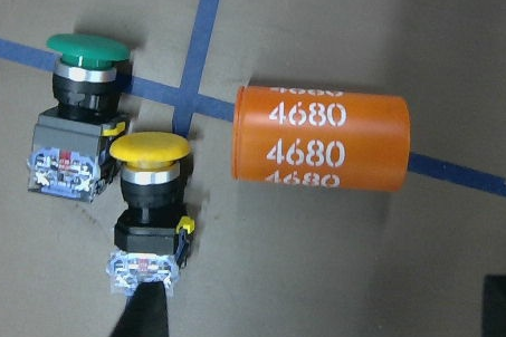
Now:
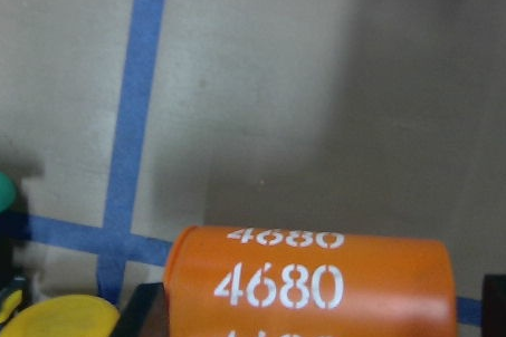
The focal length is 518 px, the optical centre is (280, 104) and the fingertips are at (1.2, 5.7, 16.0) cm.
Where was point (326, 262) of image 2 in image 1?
[334, 102]
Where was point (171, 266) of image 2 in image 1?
[239, 102]
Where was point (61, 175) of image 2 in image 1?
[156, 50]
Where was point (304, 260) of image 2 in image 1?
[321, 101]
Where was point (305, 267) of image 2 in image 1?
[322, 104]
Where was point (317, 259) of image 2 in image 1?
[329, 100]
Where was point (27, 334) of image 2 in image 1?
[132, 141]
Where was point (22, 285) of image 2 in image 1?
[125, 120]
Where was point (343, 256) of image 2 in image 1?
[344, 99]
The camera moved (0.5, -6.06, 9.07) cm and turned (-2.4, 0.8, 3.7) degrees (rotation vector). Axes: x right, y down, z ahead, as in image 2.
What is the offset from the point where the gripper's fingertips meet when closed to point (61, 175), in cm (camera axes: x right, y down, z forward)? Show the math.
Same point in image 1: (156, 50)
Lens distortion: small
With the camera's turn undone = (156, 50) rotated by (2.4, -0.8, -3.7) degrees = (144, 36)
Parallax in y = 36 - 175 = -139 px
Pixels from centre = 36 - 104 = -68 px
Depth = (focal length * move down - pixels from centre * move ahead) / parallax = (518 * (-6.06) - (-68) * 9.07) / (-139) = (-3139.08 - (-616.76)) / (-139) = -2522.32 / (-139) = 18.1 cm
Right of the camera = (x - centre x) * depth / focal length = (61 - 280) * 18.1 / 518 = -7.7 cm
Down from the camera = (y - centre y) * depth / focal length = (175 - 104) * 18.1 / 518 = 2.5 cm
From the fingertips = (right, down, depth) - fingertips = (-7.7, 2.5, 18.1) - (1.2, 5.7, 16.0) = (-8.9, -3.2, 2.1) cm
Between the fingers? no
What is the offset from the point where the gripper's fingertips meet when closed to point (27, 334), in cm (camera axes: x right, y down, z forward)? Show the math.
Same point in image 1: (132, 141)
Lens distortion: small
With the camera's turn undone = (132, 141) rotated by (2.4, -0.8, -3.7) degrees = (127, 129)
Parallax in y = 129 - 334 = -205 px
Pixels from centre = 129 - 104 = 25 px
Depth = (focal length * move down - pixels from centre * move ahead) / parallax = (518 * (-6.06) - 25 * 9.07) / (-205) = (-3139.08 - 226.75) / (-205) = -3365.83 / (-205) = 16.4 cm
Right of the camera = (x - centre x) * depth / focal length = (27 - 280) * 16.4 / 518 = -8.0 cm
Down from the camera = (y - centre y) * depth / focal length = (334 - 104) * 16.4 / 518 = 7.3 cm
From the fingertips = (right, down, depth) - fingertips = (-8.0, 7.3, 16.4) - (1.2, 5.7, 16.0) = (-9.2, 1.6, 0.4) cm
Between the fingers? no
